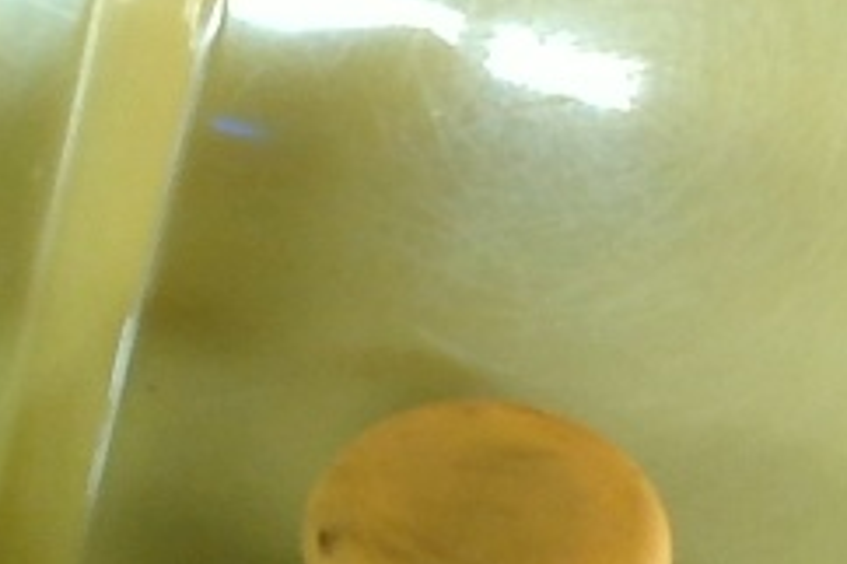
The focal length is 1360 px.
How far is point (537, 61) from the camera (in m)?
0.19
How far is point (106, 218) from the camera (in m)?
0.17
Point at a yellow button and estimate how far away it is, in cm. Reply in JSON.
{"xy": [488, 541], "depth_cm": 14.4}
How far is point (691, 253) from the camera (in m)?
0.20
